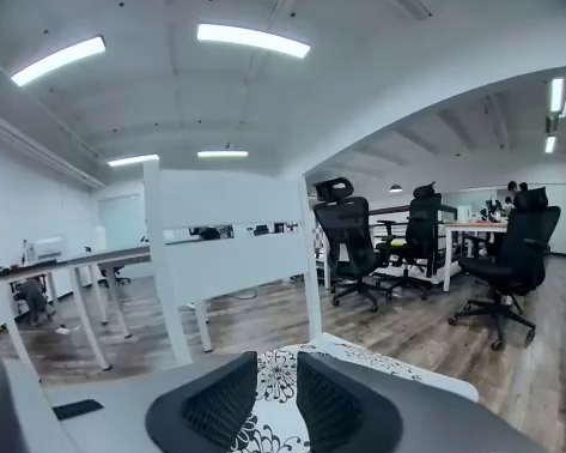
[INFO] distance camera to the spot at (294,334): 3.8 ft.
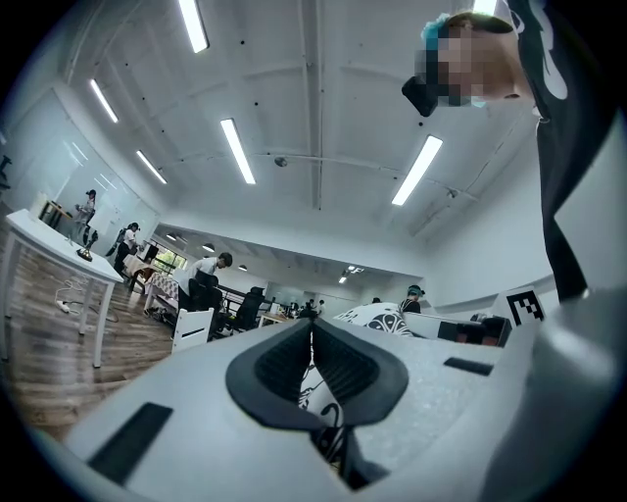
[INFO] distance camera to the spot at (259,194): 13.1 ft.
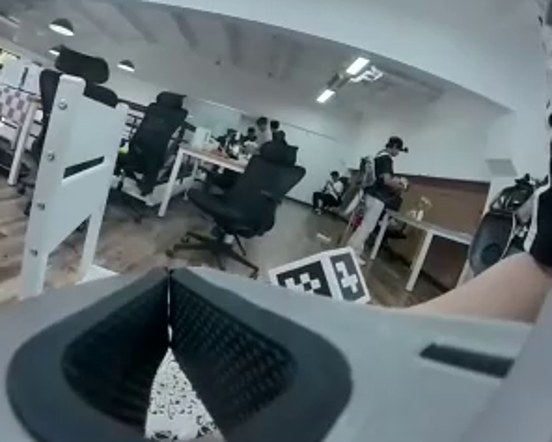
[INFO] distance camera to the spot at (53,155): 0.8 ft.
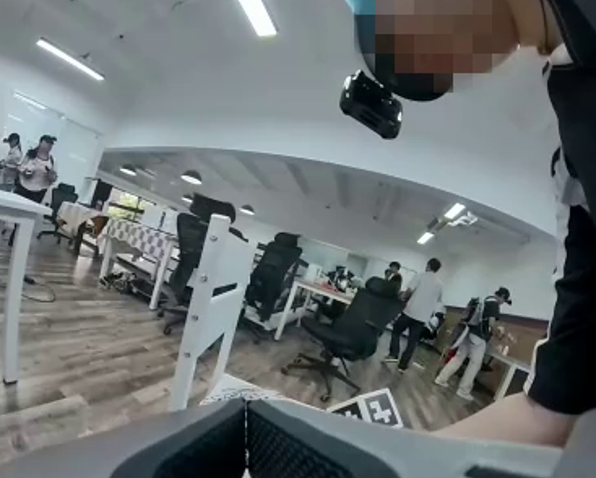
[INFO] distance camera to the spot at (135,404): 2.6 ft.
